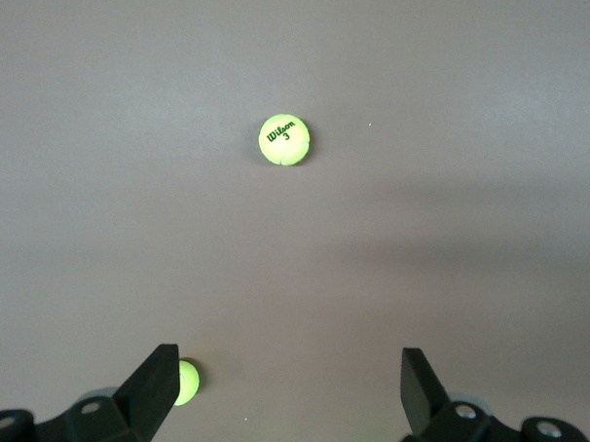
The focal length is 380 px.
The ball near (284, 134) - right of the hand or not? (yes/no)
no
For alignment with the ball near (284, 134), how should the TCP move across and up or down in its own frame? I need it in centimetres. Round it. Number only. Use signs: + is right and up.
[-3, 15]
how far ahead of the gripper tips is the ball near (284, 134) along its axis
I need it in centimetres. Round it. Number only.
34
